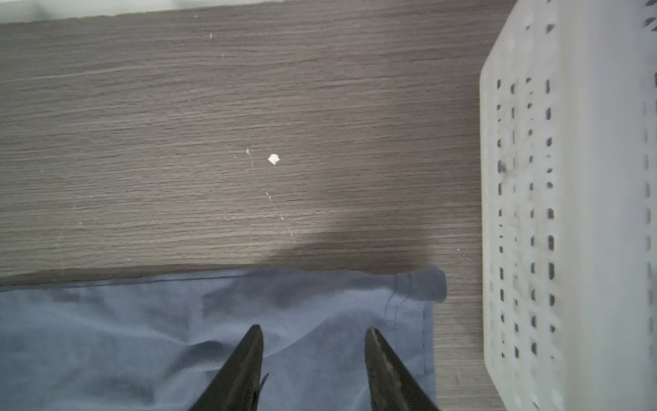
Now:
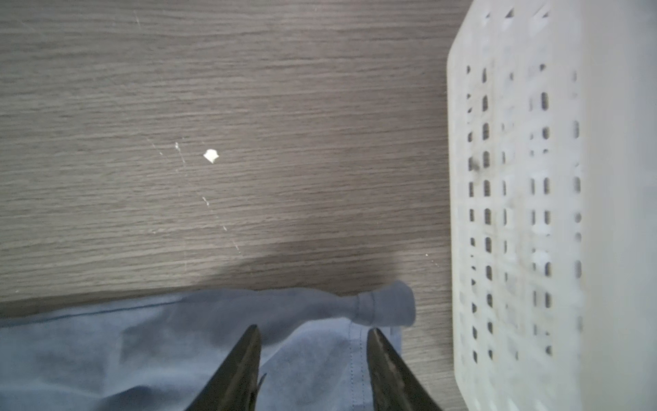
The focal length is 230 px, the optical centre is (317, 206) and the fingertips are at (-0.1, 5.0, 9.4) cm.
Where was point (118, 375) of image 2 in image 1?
[201, 328]
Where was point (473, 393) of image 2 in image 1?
[501, 378]
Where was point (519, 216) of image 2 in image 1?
[538, 215]
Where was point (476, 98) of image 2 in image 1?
[505, 109]
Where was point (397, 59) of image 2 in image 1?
[433, 76]
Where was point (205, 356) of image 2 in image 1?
[271, 315]
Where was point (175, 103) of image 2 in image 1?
[247, 117]
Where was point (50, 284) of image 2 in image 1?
[151, 255]
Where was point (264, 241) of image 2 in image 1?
[313, 230]
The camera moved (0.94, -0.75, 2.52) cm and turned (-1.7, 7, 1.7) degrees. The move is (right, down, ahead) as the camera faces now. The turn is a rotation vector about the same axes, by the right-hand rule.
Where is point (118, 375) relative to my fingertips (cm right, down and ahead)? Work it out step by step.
Same point in image 1: (201, 328)
Lens distortion: small
Without the rotation = (201, 328) rotated by (1.7, -7, -1.7) degrees = (169, 332)
Shift in x = 169 − 118 = 51 px
Pixels from centre = 169 − 317 = -148 px
Depth = (focal length × move right − pixels from centre × move ahead) / shift = (230 × 0.94 − (-148) × 2.52) / 51 = (216.2 − (-372.96)) / 51 = 589.16 / 51 = 11.6 cm
Right of the camera ≈ -10.1 cm
Down from the camera ≈ 8.0 cm
Offset = (right, down, depth) − fingertips = (-10.1, 8.0, 11.6) − (-0.1, 5.0, 9.4) = (-10.0, 3.0, 2.2) cm
Between the fingers? no
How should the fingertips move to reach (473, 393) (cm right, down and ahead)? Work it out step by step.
Same point in image 1: (501, 378)
Lens distortion: small
Without the rotation = (501, 378) rotated by (1.7, -7, -1.7) degrees = (460, 350)
Shift in y = 350 − 393 = -43 px
Pixels from centre = 350 − 206 = 144 px
Depth = (focal length × move down − pixels from centre × move ahead) / shift = (230 × (-0.75) − 144 × 2.52) / (-43) = (-172.5 − 362.88) / (-43) = -535.38 / (-43) = 12.5 cm
Right of the camera ≈ 8.5 cm
Down from the camera ≈ 9.5 cm
Offset = (right, down, depth) − fingertips = (8.5, 9.5, 12.5) − (-0.1, 5.0, 9.4) = (8.6, 4.5, 3.1) cm
Between the fingers? no
